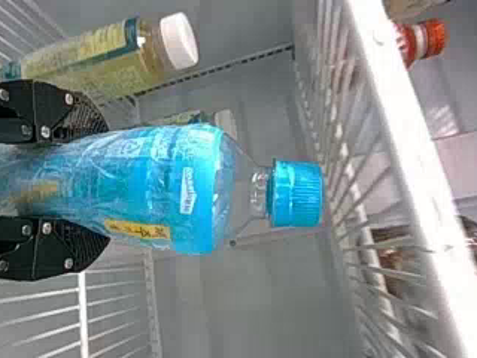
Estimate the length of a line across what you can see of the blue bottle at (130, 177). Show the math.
True span: about 5.2 cm
Edges: (128, 129), (134, 243)
Span in pixels = sqrt((134 - 128)^2 + (243 - 129)^2) = 114 px
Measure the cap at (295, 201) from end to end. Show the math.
True span: about 2.9 cm
Edges: (295, 161), (295, 225)
Span in pixels = 225 - 161 = 64 px
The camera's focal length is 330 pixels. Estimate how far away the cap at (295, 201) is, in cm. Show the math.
Depth = focal length * true span / span in pixels = 330 * 2.9 / 64 = 15.0 cm
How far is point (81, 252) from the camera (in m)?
0.160
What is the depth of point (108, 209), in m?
0.138
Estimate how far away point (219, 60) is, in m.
0.511
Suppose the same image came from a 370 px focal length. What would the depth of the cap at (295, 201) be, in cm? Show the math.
Depth = focal length * true span / span in pixels = 370 * 2.9 / 64 = 16.8 cm
